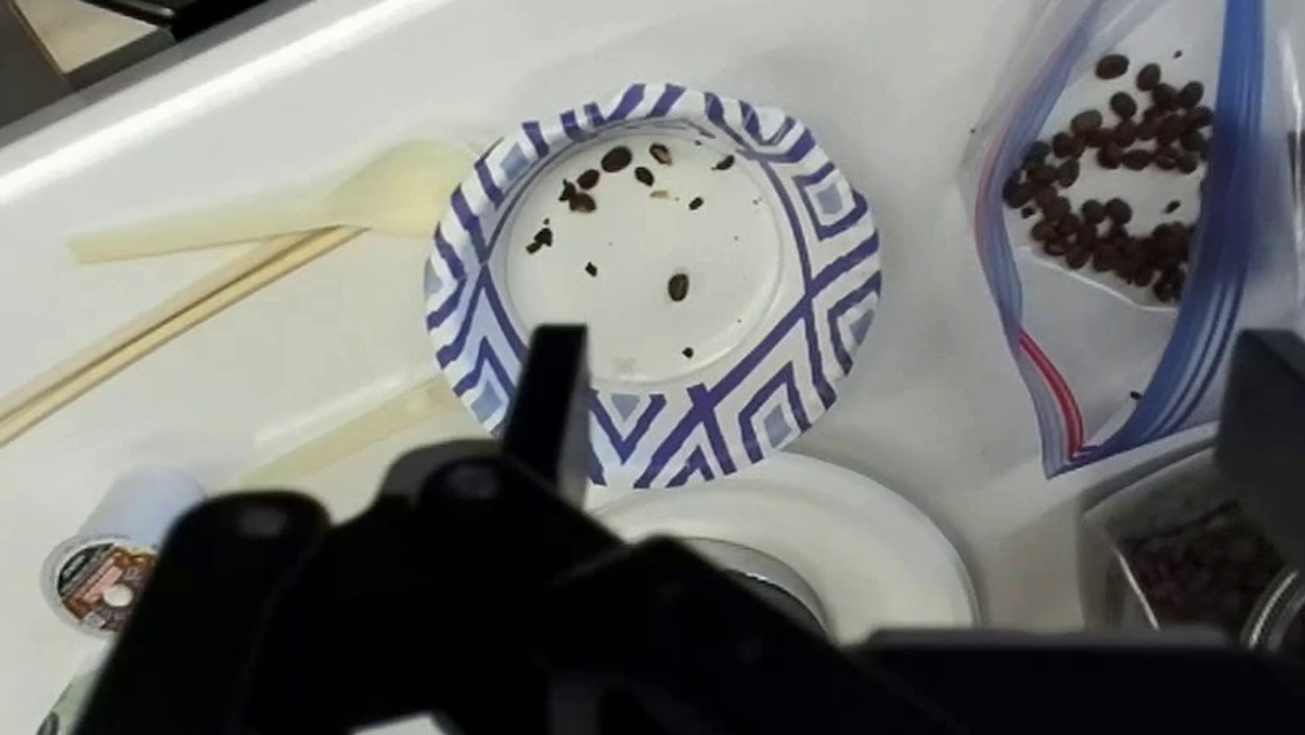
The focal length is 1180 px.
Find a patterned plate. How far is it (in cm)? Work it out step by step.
Pixel: (661, 218)
Endpoints: (459, 186), (846, 371)
Size in the image = sqrt((846 - 459)^2 + (371 - 186)^2) = 429 px
Physical size ≈ 14.5 cm
Distance = focal length * physical size / size in the image = 1180 * 14.5 / 429 = 39.9 cm
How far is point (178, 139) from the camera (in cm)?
38.6
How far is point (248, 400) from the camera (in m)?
0.43
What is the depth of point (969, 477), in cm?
47.7
